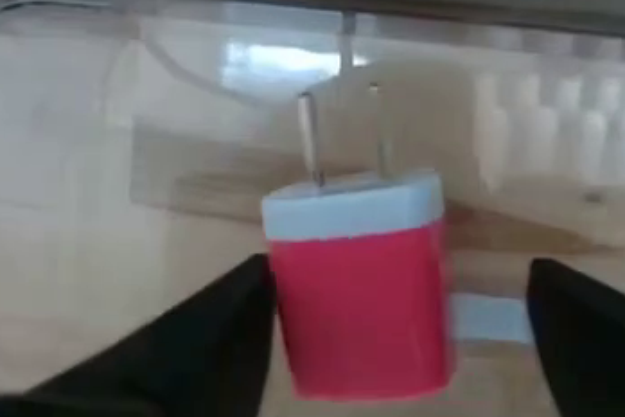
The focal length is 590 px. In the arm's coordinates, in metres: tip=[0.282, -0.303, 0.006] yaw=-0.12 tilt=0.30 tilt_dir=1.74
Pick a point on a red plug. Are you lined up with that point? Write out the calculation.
Red plug: pixel (361, 283)
Spot straight below the gripper: (404, 281)
Gap right in the picture ≈ -0.006 m
Gap up in the picture ≈ 0.003 m
Picture right, in the arm's axes = (cos(yaw), sin(yaw)) = (cos(-0.12), sin(-0.12)) = (0.993, -0.120)
Picture up, in the arm's axes = (-sin(yaw), cos(yaw)) = (0.120, 0.993)
Move = gap right × picture right + gap up × picture up = -0.006 × (0.993, -0.120) + 0.003 × (0.120, 0.993) = (-0.006, 0.004) m
New position = tip + move = (0.282, -0.303) + (-0.006, 0.004) = (0.276, -0.299) m
Length of the move = √((-0.006)² + 0.004²) = 0.007 m
Lined up (within 0.02 m)? 0.007 < 0.02, so yes
